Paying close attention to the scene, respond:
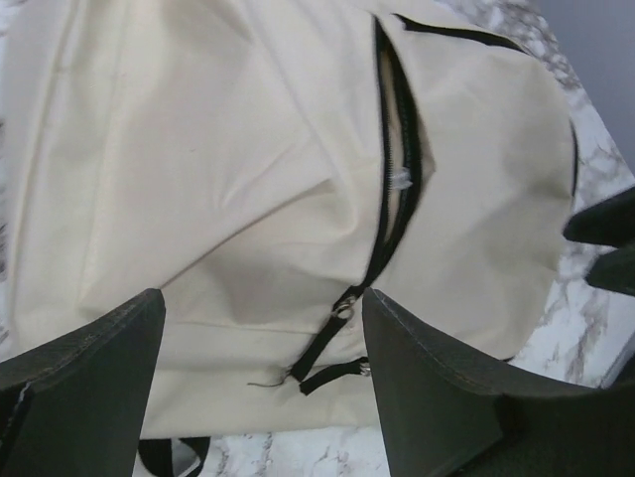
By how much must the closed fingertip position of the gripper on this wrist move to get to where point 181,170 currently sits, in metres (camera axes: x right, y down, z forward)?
(-0.051, -0.055, 0.069)

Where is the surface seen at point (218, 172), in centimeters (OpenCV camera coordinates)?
(-5.2, -3.4, 22.1)

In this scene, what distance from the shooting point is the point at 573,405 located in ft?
0.15

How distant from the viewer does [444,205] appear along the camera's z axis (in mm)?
341

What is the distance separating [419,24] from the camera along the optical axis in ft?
1.16

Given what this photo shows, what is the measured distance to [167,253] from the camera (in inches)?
8.27

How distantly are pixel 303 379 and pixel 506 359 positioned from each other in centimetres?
17.1

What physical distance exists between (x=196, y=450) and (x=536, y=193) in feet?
1.03

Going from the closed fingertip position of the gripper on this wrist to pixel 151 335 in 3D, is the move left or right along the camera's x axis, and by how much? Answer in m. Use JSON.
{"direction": "left", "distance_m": 0.032}

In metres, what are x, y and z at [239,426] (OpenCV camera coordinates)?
(-0.050, 0.121, 0.271)

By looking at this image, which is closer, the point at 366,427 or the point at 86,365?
the point at 86,365

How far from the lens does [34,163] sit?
0.649ft

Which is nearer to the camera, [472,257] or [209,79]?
[209,79]

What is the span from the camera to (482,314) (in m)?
0.34

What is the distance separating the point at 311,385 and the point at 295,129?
15.4 cm

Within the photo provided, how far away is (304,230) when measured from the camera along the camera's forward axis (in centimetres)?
23.9

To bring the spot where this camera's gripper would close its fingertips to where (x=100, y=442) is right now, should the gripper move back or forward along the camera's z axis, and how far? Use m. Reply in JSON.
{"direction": "back", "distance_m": 0.057}

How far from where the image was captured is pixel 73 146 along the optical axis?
210 millimetres

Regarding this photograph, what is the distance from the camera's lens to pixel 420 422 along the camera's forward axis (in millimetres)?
90

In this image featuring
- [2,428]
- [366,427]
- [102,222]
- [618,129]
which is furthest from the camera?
[618,129]

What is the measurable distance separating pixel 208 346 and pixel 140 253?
68mm

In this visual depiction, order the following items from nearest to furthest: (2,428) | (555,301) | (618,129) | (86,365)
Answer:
1. (2,428)
2. (86,365)
3. (555,301)
4. (618,129)

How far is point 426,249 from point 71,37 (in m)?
0.26

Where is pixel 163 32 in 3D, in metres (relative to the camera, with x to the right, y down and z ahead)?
(-0.085, -0.113, 0.229)

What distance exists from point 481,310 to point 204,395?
8.49 inches

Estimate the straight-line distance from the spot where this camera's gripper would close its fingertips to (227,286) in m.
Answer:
0.10
